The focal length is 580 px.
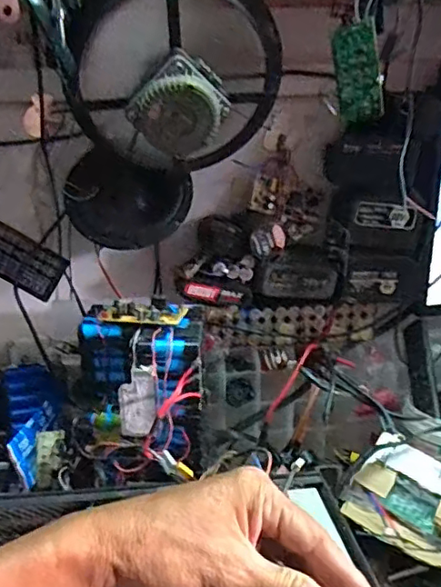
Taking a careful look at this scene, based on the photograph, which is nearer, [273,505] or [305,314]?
[273,505]

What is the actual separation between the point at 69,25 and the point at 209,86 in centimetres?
15.3

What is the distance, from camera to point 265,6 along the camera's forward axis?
61.7 cm

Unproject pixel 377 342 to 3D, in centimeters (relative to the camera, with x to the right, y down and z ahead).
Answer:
(22.8, 7.2, 85.1)

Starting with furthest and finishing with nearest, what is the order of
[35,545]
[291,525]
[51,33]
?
[51,33] → [291,525] → [35,545]

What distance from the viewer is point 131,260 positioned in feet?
2.737

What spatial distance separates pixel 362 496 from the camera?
682mm

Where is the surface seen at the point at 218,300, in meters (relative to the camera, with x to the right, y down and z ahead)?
(-0.003, 0.010, 0.797)

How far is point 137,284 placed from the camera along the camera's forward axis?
2.759 feet

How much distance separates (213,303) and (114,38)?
1.158ft

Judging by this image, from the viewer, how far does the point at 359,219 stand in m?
0.787

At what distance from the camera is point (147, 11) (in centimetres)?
59.1

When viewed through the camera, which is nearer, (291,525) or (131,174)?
(291,525)

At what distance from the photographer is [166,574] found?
0.280 meters

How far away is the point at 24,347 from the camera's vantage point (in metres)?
0.799

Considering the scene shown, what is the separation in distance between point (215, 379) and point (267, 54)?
0.416 m

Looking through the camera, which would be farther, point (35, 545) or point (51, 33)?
point (51, 33)

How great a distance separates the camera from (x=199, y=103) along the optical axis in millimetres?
576

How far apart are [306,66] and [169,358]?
462mm

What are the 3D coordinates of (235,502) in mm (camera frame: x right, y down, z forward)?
(8, 113, 307)

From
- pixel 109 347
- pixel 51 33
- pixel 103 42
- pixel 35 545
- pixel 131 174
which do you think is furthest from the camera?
pixel 131 174

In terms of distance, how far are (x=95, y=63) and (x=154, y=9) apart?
7.9 cm

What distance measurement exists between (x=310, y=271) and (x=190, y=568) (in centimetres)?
54.8
